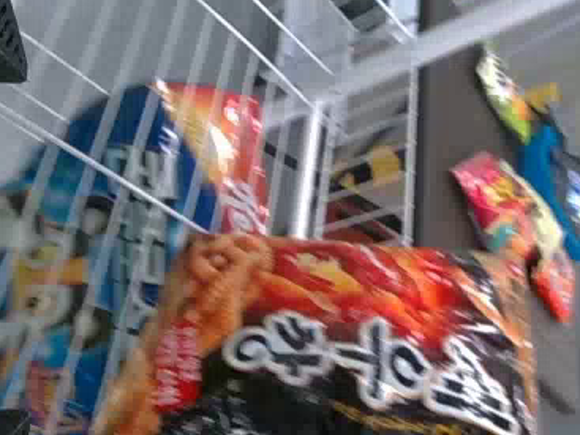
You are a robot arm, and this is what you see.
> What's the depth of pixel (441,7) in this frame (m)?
1.408
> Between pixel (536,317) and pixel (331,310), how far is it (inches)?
46.6
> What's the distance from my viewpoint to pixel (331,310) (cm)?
29.5
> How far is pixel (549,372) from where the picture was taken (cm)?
134.0
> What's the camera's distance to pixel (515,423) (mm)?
268
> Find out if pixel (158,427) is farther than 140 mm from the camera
Yes
